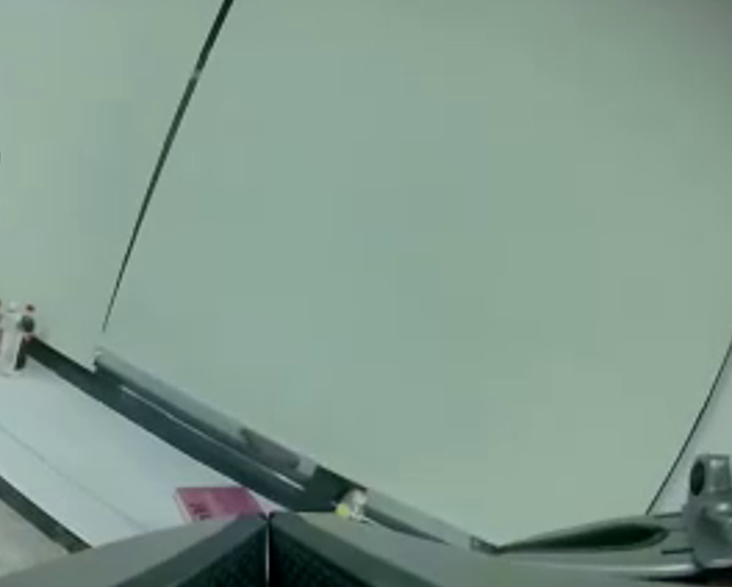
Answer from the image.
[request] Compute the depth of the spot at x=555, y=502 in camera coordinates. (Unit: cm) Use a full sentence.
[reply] Looking through the camera, the spot at x=555, y=502 is about 109.4 centimetres away.
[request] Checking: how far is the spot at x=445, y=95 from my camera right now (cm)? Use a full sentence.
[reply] The z-distance from the camera to the spot at x=445, y=95 is 110.1 centimetres.
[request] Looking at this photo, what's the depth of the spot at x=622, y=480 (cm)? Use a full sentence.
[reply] By my estimate, the spot at x=622, y=480 is 109.1 centimetres from the camera.
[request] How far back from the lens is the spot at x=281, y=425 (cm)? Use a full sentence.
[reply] The range from the camera to the spot at x=281, y=425 is 111.6 centimetres.
